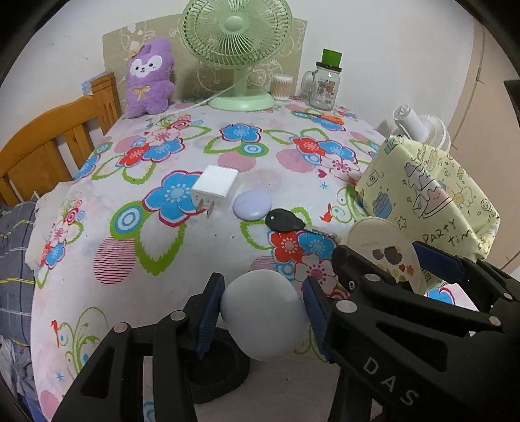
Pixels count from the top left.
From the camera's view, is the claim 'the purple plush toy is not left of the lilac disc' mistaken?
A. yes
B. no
A. yes
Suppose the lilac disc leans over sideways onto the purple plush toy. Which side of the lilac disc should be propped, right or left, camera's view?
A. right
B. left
B. left
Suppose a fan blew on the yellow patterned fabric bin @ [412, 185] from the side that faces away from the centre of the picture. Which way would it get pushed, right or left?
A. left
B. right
A. left
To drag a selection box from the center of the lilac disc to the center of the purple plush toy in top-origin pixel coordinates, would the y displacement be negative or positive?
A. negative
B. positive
A. negative
